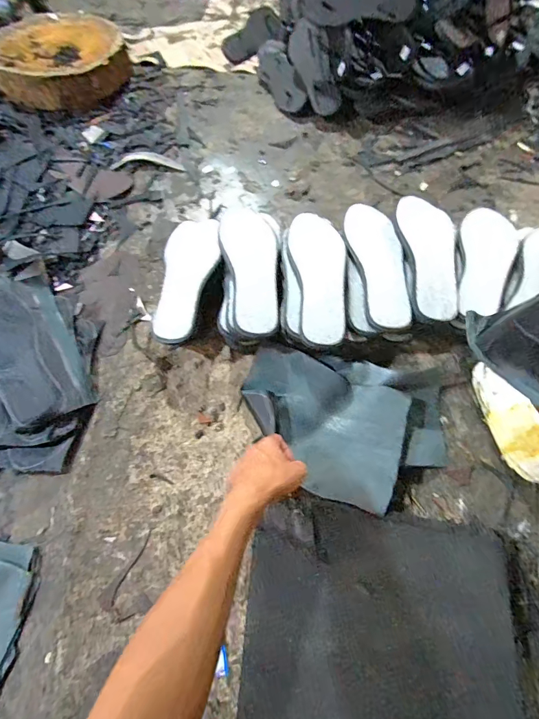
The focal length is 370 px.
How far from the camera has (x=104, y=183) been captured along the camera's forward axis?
0.87 m

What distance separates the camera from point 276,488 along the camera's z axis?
419 mm

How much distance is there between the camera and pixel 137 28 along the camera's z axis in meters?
1.22

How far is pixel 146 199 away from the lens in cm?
84.3

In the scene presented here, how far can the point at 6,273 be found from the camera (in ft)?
2.53

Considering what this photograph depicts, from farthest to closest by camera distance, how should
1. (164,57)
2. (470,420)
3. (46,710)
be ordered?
1. (164,57)
2. (470,420)
3. (46,710)

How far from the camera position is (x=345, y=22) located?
0.84m

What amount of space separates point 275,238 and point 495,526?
0.56 meters

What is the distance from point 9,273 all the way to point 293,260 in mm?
594

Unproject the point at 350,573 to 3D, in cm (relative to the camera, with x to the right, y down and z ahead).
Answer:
(10.8, 28.4, 49.6)

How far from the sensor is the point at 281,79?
972mm

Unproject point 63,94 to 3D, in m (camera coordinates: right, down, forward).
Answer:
(-0.512, -0.657, 0.928)

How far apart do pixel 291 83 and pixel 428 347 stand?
30.51 inches

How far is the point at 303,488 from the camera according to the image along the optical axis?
20.99 inches

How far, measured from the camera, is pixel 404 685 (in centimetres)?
45.5

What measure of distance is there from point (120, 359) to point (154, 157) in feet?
1.75

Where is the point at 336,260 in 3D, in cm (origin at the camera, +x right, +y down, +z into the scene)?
(11.2, -16.6, 62.6)

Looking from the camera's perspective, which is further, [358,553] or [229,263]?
[229,263]

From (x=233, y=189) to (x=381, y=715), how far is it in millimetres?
928

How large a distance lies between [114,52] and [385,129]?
2.429 ft

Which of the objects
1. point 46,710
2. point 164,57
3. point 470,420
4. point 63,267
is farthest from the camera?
point 164,57

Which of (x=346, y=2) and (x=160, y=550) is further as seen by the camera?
(x=346, y=2)

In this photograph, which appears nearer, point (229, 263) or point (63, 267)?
point (229, 263)
